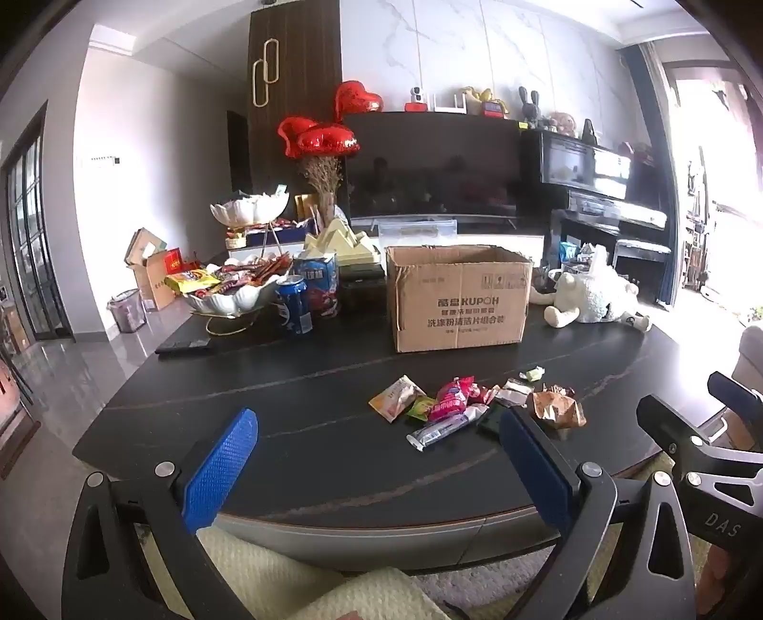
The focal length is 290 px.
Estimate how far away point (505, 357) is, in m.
0.461
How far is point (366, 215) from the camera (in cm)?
179.7
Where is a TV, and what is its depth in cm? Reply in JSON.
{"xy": [451, 164], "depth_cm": 163.3}
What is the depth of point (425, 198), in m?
1.749
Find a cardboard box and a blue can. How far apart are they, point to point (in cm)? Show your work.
Cardboard box: at (448, 295), depth ≈ 43.7 cm
Blue can: at (292, 302), depth ≈ 52.1 cm
Difference across the image ≈ 26.5 cm
Depth difference = 52.1 − 43.7 = 8.4 cm
Straight-line distance = √(difference across the image² + depth difference²) = √(26.5² + 8.4²) = 27.8 cm
